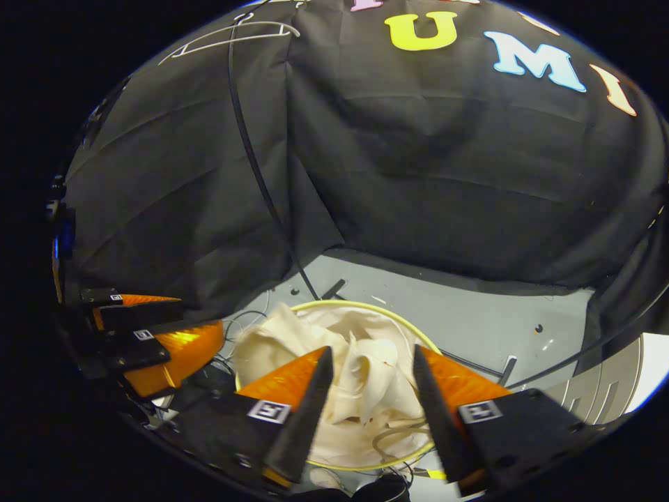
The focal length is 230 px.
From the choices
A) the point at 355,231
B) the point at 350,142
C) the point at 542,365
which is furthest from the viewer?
the point at 355,231

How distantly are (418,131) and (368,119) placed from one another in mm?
190

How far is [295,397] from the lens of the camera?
0.278ft

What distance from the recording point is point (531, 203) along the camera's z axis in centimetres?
52.8

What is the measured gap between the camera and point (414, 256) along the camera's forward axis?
955 mm

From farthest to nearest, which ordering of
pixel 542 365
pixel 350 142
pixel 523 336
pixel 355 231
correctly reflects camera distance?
pixel 355 231, pixel 350 142, pixel 523 336, pixel 542 365

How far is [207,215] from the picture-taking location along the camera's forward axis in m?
0.711

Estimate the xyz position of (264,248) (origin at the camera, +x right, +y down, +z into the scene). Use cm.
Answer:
(-30.4, -1.3, 92.8)

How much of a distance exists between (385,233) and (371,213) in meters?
0.124

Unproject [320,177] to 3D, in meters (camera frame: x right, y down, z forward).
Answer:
(-0.070, -0.368, 0.943)

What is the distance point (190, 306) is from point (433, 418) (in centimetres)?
96.0

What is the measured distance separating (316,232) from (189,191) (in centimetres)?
64.3

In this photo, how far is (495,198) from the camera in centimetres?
60.4

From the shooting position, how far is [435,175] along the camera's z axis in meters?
0.682

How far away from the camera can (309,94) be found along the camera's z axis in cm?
69.8

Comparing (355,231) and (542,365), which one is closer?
(542,365)

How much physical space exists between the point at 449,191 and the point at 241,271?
0.881 m

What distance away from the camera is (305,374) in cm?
11.0

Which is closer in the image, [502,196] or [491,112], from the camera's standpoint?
[491,112]

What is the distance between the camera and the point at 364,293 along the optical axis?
864 millimetres

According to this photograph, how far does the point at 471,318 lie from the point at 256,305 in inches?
33.39

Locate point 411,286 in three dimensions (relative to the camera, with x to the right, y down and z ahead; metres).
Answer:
(0.310, 0.163, 0.853)

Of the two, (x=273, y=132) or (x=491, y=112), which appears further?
(x=273, y=132)
